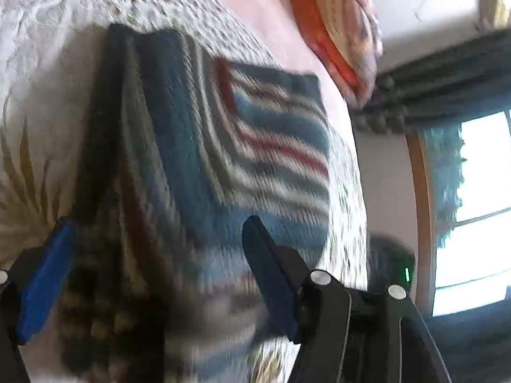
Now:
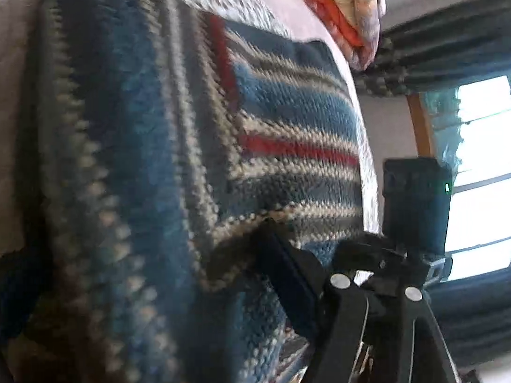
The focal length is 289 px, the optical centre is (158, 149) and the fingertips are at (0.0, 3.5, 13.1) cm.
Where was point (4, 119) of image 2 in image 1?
[80, 112]
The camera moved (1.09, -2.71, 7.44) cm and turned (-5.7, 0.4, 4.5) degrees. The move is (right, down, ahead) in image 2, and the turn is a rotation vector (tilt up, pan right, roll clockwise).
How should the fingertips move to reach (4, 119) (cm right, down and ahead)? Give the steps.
Match in image 1: (80, 112)
Lens distortion: too large to triangulate
Depth by eye ~ 11.4 cm
Right of the camera ~ -6.8 cm
Down from the camera ~ -1.3 cm
From the fingertips = (right, down, depth) - fingertips = (-6.8, -1.3, 11.4) - (0.0, 3.5, 13.1) = (-6.8, -4.8, -1.7) cm
Between the fingers? no
